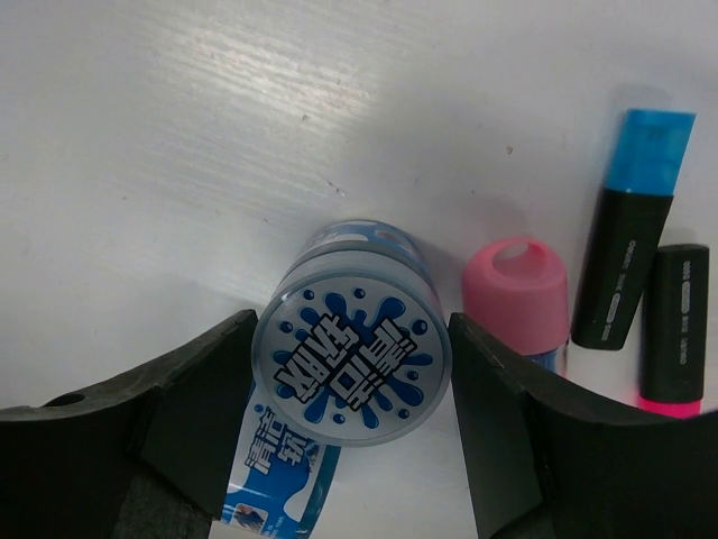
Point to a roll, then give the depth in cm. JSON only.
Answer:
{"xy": [353, 372], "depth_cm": 14.0}

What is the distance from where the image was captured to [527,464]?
72 mm

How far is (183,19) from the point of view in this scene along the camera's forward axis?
176mm

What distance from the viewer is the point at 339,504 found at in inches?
9.64

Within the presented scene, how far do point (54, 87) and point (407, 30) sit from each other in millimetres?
150

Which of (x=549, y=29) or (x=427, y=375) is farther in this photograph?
(x=549, y=29)

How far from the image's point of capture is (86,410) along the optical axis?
0.218 ft

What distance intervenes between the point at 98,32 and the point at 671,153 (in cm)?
23.7

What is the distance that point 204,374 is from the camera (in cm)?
10.2

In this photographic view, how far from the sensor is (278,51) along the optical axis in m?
0.179

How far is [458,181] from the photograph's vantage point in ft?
0.630

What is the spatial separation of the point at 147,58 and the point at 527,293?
18.1 cm

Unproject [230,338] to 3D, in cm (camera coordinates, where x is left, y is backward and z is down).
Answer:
(3.8, -12.0, 2.0)

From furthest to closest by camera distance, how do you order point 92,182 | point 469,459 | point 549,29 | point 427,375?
point 92,182 → point 549,29 → point 427,375 → point 469,459

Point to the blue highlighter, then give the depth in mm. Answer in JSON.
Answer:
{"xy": [631, 230], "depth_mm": 182}

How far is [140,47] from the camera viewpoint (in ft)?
0.589

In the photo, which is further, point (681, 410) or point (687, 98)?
point (681, 410)

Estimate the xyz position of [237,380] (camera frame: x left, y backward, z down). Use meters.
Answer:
(0.038, -0.125, 0.032)

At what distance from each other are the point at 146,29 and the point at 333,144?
0.088m
